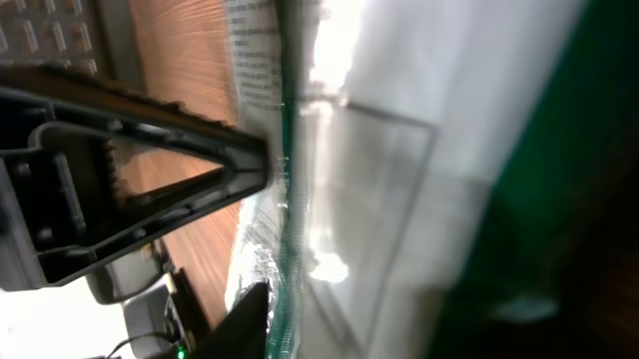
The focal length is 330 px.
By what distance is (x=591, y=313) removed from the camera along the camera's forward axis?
0.163 feet

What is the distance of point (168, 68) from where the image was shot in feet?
0.84

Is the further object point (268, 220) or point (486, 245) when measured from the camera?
point (268, 220)

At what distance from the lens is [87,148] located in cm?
10.1

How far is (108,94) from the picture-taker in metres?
0.10

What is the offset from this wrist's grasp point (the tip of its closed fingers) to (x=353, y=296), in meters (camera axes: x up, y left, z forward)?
(-0.003, -0.012, 0.009)

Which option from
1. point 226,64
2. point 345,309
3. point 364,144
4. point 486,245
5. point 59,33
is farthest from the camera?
point 59,33

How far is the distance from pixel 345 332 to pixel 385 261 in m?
0.04

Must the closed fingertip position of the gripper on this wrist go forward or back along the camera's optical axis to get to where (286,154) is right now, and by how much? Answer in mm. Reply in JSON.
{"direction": "forward", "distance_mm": 20}

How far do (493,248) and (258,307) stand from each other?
0.174 feet

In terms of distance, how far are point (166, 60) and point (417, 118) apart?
24.9 centimetres

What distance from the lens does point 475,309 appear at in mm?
67

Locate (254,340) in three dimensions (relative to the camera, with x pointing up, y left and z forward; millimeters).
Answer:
(-37, 14, 74)

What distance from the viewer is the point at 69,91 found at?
92 millimetres

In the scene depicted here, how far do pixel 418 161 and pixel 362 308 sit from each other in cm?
5.4

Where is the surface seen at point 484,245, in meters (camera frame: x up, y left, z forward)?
(-0.013, -0.032, 0.062)

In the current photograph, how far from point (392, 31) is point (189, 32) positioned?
0.526 ft

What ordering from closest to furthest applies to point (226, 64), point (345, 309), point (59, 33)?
point (345, 309)
point (226, 64)
point (59, 33)

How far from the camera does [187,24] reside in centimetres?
18.9

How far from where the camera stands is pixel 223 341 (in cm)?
6.1

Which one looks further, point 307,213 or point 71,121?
point 307,213

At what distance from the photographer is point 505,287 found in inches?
2.36

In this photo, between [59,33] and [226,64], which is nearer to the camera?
[226,64]

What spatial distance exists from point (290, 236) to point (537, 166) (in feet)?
0.29

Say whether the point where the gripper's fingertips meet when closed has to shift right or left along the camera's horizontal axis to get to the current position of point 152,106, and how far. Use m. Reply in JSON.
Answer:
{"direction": "left", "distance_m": 0.053}

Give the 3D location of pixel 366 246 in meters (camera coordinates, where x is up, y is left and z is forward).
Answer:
(-0.019, -0.014, 0.092)

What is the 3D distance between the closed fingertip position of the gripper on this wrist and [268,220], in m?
0.04
